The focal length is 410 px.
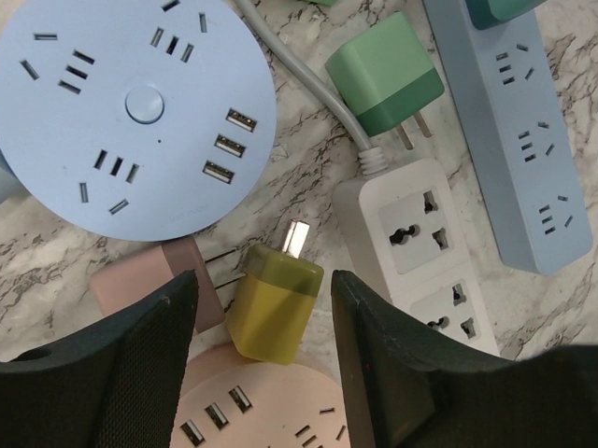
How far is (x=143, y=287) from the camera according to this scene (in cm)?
16.1

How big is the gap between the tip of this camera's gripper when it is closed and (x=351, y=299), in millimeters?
45

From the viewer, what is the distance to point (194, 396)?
0.546ft

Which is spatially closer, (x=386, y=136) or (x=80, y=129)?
(x=80, y=129)

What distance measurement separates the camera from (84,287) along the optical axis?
0.583ft

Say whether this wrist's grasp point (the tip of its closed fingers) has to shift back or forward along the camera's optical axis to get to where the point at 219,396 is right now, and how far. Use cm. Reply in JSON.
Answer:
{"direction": "forward", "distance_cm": 2.1}

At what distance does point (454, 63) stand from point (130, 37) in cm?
16.4

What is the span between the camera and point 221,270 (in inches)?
7.76

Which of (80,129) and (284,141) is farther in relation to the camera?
(284,141)

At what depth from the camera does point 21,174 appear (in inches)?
5.66

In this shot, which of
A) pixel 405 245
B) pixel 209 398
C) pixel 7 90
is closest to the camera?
pixel 7 90

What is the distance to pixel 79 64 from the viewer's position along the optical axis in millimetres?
149

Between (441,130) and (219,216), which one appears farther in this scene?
(441,130)

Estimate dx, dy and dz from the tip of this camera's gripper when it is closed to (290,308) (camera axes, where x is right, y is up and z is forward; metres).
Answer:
(0.009, -0.014, 0.017)

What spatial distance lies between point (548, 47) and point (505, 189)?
10.5 cm

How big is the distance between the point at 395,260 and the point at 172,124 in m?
0.116

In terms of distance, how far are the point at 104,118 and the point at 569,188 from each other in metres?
0.237

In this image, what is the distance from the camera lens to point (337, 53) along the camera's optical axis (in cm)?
19.1

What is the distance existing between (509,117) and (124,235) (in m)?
0.196

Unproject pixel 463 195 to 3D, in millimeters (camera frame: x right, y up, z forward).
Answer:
(96, 17, 239)

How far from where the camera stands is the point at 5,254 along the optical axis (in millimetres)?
168

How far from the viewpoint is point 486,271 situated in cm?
24.7

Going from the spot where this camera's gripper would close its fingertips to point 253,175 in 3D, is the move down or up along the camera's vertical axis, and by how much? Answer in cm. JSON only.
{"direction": "up", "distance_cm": 4.1}

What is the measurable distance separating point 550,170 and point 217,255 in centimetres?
18.4

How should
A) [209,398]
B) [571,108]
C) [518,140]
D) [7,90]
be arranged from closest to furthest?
[7,90] → [209,398] → [518,140] → [571,108]

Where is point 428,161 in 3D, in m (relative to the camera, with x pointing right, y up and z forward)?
(0.061, 0.030, 0.195)

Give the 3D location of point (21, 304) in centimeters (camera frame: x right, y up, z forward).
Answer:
(-12.1, -3.5, 17.0)
